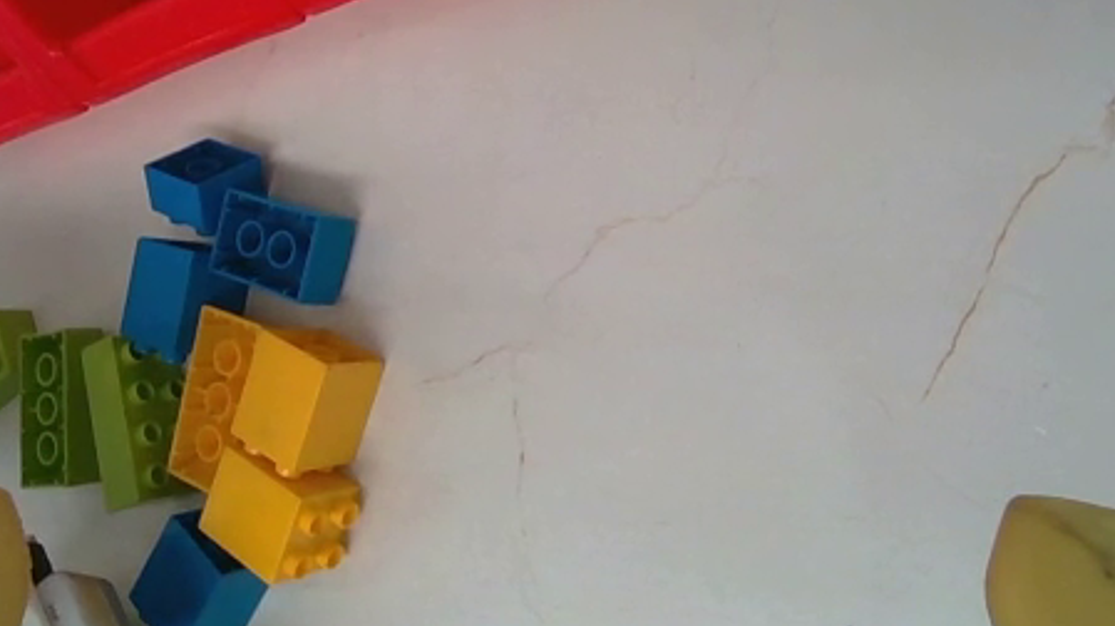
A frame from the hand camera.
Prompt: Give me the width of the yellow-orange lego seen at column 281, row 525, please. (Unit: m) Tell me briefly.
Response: That'd be about 0.034 metres.

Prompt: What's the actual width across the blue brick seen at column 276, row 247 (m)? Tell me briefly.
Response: Somewhere near 0.031 metres.

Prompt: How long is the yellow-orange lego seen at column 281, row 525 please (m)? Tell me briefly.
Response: About 0.049 metres, I think.

